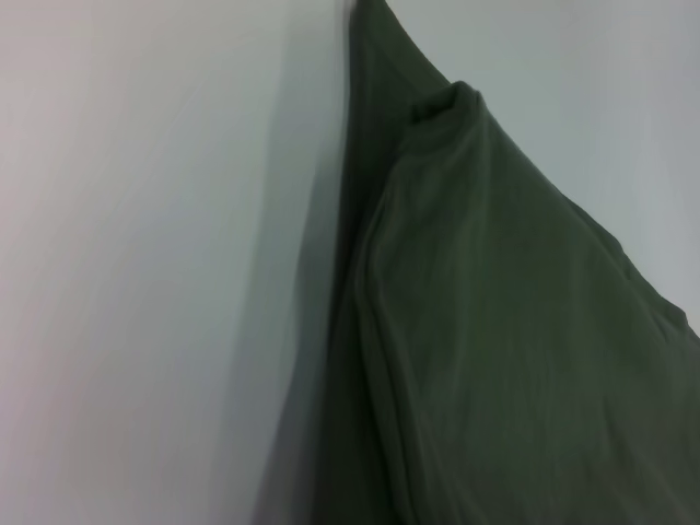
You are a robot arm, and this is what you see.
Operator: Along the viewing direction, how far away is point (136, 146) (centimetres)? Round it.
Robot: It's 17 centimetres away.
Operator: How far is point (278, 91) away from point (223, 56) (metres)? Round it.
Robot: 0.02 metres
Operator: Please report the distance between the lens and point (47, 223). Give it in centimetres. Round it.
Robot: That's 14 centimetres.
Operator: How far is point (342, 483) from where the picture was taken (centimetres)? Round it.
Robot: About 19 centimetres.
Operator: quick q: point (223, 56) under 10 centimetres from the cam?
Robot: no
